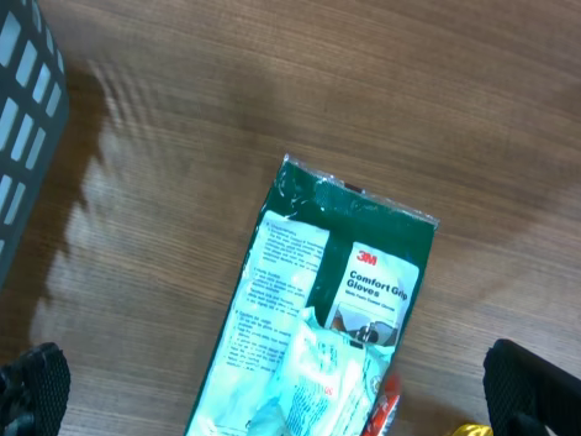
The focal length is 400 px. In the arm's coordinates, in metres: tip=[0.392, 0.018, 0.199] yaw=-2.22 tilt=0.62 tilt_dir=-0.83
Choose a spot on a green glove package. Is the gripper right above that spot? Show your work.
Green glove package: at (334, 261)
Spot straight below the gripper: (241, 309)
Gap right in the picture ≈ 0.069 m
Gap up in the picture ≈ 0.036 m
Picture right, in the arm's axes = (cos(yaw), sin(yaw)) = (cos(-2.22), sin(-2.22)) = (-0.605, -0.797)
Picture up, in the arm's axes = (-sin(yaw), cos(yaw)) = (0.797, -0.605)
Move = gap right · picture right + gap up · picture up = 0.069 · (-0.605, -0.797) + 0.036 · (0.797, -0.605) = (-0.013, -0.077) m
Target = tip + move = (0.392, 0.018) + (-0.013, -0.077) = (0.379, -0.059) m
Length of the move = √((-0.013)² + (-0.077)²) = 0.078 m
Lined up (within 0.02 m)? 0.078 ≥ 0.02, so no
